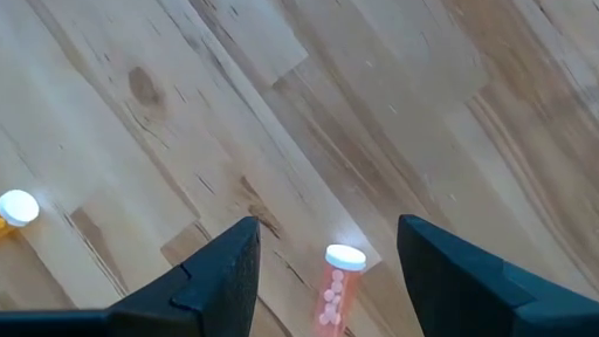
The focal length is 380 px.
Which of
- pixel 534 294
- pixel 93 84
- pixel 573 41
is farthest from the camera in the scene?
pixel 93 84

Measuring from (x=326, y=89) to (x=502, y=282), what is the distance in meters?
0.20

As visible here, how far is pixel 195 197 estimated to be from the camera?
27.6 cm

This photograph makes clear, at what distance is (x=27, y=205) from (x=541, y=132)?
0.37m

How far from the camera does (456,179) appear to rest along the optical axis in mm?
254

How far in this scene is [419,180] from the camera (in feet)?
0.84

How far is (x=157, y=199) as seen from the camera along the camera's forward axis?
0.28 metres

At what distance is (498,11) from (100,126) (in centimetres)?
28.7

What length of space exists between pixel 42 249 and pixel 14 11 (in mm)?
183

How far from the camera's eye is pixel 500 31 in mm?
241

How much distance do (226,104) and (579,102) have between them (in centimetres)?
23.2

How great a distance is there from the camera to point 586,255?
24.9cm

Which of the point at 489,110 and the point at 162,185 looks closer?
the point at 489,110

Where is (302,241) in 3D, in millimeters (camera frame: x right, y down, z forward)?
(2, 52, 270)

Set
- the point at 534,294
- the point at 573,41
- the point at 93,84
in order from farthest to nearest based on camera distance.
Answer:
the point at 93,84 → the point at 573,41 → the point at 534,294

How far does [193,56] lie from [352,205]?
153mm

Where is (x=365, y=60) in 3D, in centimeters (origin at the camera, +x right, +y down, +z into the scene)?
(4.4, -7.2, 25.2)

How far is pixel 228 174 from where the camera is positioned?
0.27 metres

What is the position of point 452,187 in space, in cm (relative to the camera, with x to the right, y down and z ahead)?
(10.2, 1.3, 25.5)

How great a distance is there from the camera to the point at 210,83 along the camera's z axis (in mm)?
267

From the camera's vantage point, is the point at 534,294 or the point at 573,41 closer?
the point at 534,294

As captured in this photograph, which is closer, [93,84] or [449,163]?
[449,163]

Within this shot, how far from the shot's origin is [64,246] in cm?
29.4
